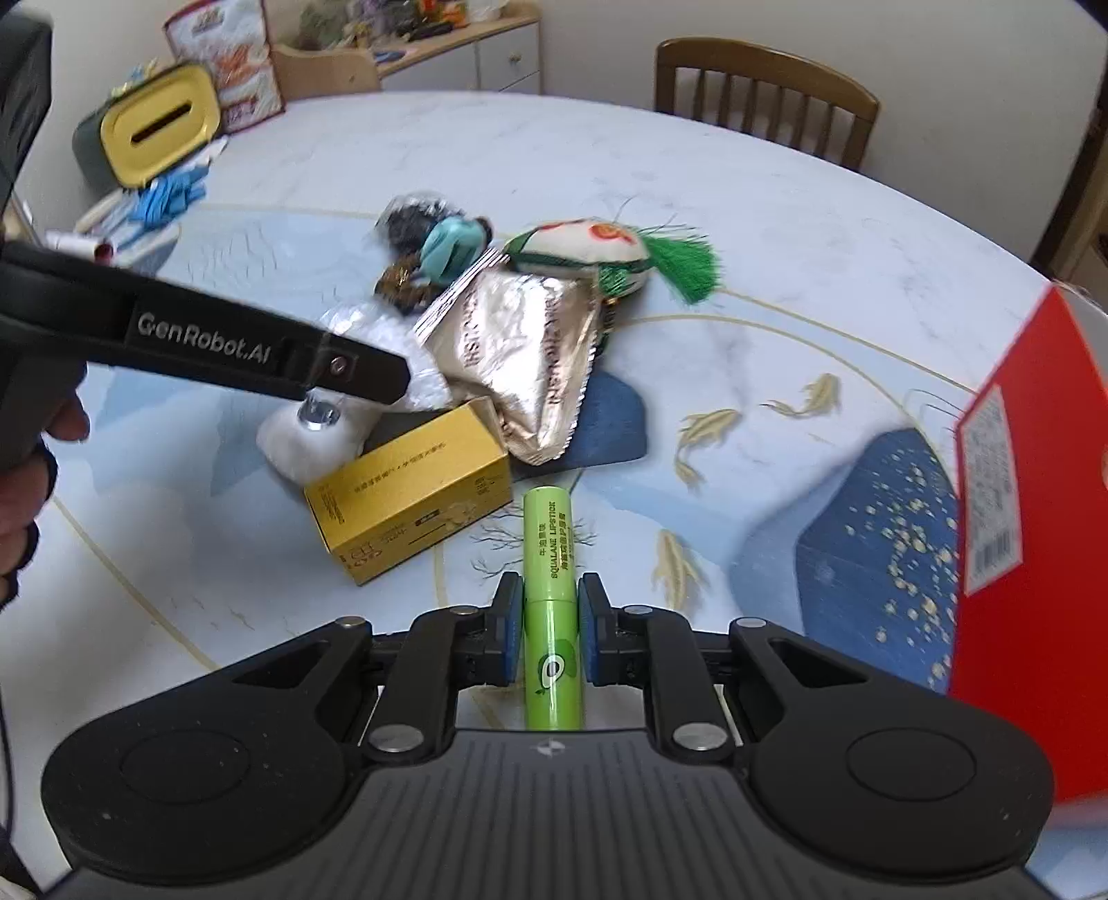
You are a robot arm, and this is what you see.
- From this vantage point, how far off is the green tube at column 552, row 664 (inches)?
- About 4.8 inches.
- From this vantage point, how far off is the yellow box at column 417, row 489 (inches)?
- About 6.8 inches.
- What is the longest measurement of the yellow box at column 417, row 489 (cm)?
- About 7.1 centimetres.
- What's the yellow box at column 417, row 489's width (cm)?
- About 4.1 centimetres.
